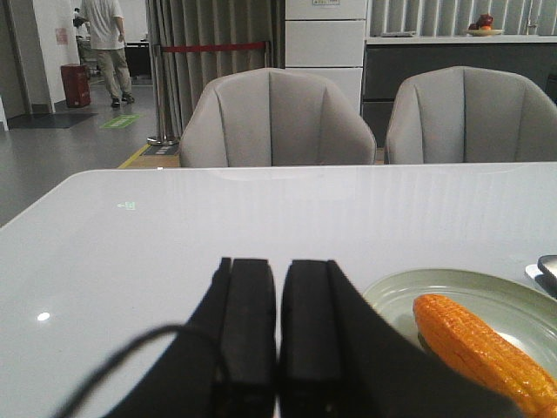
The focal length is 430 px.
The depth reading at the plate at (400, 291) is 425 millimeters.
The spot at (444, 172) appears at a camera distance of 832 millimeters.
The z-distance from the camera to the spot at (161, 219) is 645 millimeters.
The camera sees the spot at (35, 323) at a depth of 418 millimeters.
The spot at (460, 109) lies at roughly 1177 millimeters from the camera.
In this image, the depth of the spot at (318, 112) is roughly 1125 millimeters.
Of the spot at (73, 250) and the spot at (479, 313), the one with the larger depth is the spot at (73, 250).
